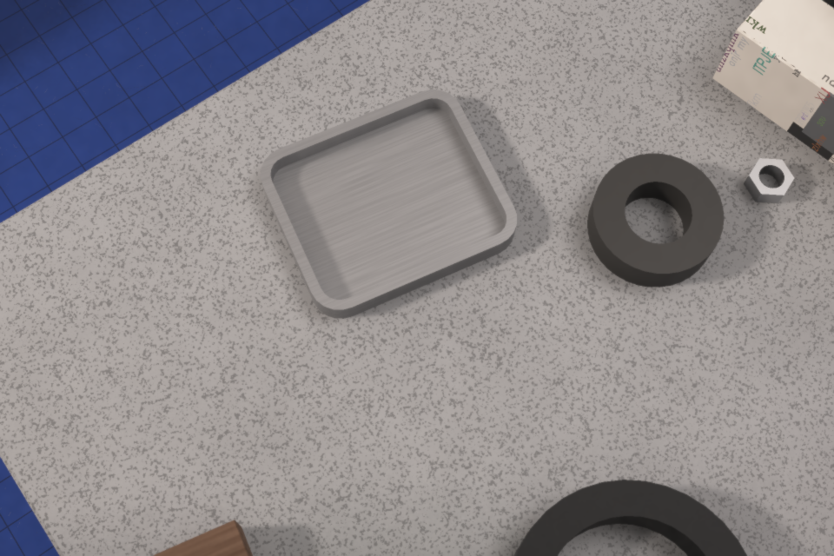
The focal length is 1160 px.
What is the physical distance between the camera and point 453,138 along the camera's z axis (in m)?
0.58

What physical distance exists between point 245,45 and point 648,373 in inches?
43.90

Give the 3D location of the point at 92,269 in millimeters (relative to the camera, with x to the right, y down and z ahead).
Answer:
(-156, -4, 557)

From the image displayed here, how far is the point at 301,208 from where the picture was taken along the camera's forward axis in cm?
56.6

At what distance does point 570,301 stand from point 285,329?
0.14 meters

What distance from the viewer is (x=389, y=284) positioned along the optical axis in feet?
1.78

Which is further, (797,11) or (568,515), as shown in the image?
(797,11)

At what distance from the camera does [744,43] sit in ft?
1.82

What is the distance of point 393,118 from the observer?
1.899ft

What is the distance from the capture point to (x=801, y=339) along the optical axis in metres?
0.55

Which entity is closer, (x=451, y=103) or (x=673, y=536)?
(x=673, y=536)

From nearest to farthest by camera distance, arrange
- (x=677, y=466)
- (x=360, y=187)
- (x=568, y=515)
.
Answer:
(x=568, y=515)
(x=677, y=466)
(x=360, y=187)

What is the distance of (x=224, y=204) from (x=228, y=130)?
1.60 inches

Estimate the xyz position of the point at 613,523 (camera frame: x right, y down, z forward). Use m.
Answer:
(0.087, 0.109, 0.515)

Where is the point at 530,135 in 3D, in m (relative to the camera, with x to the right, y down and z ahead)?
(0.057, -0.072, 0.584)

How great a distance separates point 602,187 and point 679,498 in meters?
0.15

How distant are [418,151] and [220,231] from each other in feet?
0.35

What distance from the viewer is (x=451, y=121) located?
1.912 ft

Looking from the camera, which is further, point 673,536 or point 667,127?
point 667,127

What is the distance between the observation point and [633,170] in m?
0.56

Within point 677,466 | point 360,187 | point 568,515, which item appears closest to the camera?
point 568,515

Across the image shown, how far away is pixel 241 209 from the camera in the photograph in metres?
0.57

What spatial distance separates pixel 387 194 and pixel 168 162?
0.363 ft
